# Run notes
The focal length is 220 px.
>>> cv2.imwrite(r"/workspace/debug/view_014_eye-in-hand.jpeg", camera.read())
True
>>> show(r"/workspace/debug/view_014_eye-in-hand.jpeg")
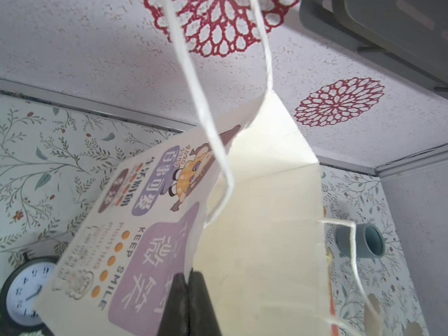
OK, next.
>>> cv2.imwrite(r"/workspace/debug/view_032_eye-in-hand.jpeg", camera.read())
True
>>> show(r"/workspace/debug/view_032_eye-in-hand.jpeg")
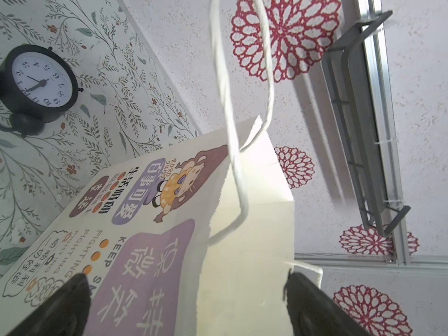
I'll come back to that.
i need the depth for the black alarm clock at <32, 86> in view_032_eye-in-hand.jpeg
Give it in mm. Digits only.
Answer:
238
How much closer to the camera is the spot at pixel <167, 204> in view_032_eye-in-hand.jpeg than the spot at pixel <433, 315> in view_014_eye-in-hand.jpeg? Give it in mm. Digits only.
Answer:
570
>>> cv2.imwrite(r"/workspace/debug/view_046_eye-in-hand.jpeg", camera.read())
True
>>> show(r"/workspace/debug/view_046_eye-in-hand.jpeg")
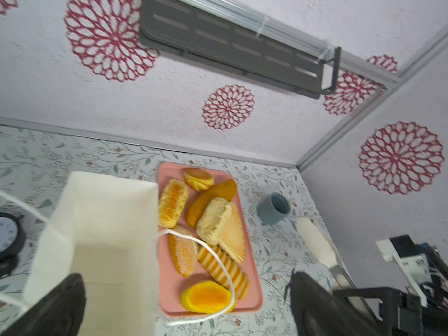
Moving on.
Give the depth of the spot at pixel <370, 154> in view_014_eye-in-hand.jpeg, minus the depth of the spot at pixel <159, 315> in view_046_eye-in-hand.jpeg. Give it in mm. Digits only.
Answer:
349
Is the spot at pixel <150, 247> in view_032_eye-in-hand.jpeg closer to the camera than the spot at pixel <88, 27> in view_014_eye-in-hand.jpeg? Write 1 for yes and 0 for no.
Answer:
1
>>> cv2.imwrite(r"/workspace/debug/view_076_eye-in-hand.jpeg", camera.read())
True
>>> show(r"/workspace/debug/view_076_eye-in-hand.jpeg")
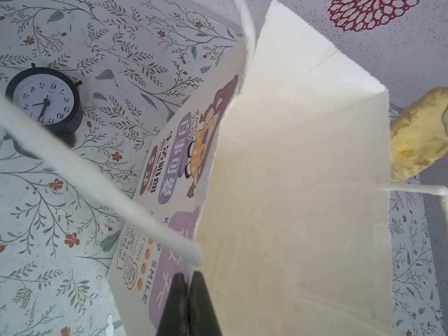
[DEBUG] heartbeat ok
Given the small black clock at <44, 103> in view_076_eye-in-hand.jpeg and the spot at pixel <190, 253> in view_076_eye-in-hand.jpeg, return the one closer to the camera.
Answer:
spot at pixel <190, 253> in view_076_eye-in-hand.jpeg
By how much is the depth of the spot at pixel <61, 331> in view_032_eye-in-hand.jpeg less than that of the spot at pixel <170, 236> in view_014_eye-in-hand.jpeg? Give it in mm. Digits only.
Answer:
60
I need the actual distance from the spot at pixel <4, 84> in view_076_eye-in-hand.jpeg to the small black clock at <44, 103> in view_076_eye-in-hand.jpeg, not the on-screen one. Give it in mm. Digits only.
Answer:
77
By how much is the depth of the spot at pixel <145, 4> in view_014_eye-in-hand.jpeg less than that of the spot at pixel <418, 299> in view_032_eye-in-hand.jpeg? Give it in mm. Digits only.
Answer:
500
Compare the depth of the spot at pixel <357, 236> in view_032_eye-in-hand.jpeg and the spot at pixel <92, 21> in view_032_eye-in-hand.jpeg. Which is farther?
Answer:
spot at pixel <357, 236> in view_032_eye-in-hand.jpeg
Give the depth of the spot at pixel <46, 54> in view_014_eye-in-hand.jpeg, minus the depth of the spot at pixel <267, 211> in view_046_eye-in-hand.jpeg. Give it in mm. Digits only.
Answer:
-379
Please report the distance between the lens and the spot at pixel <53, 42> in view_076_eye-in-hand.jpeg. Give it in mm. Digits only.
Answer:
304
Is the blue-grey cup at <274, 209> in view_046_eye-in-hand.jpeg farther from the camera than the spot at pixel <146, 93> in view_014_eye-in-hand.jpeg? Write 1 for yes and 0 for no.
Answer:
1
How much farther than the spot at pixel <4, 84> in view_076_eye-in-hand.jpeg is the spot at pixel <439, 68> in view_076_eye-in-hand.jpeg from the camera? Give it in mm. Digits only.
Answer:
401
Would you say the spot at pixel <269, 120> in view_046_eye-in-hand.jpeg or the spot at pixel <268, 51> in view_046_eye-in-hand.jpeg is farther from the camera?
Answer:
spot at pixel <269, 120> in view_046_eye-in-hand.jpeg
